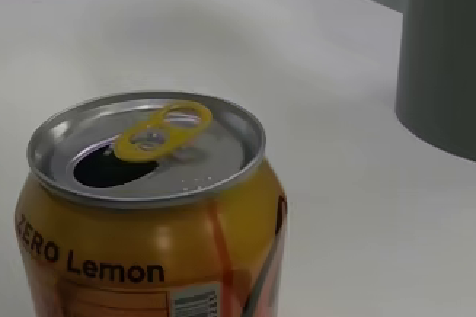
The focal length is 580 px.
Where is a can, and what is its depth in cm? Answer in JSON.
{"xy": [155, 261], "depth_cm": 11.5}
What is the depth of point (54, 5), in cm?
71.8
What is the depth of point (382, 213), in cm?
32.3
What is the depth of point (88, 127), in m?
0.144
